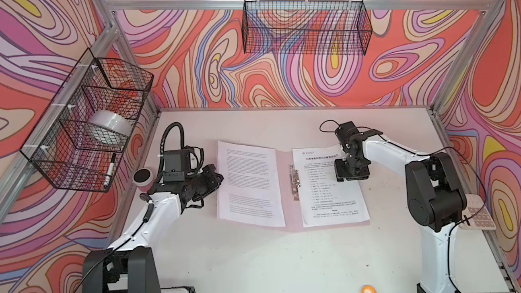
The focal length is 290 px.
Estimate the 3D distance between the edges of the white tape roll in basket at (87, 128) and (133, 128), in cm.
9.8
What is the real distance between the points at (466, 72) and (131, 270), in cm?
119.7
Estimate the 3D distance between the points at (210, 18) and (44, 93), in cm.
52.3
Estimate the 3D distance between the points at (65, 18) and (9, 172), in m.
0.420
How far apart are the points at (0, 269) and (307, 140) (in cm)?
88.2
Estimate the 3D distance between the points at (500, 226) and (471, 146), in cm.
28.2
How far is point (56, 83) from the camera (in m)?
0.723
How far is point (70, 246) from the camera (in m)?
0.771
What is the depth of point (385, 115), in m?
1.267
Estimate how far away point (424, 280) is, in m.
0.663
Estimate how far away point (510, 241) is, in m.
0.869
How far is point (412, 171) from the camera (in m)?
0.569
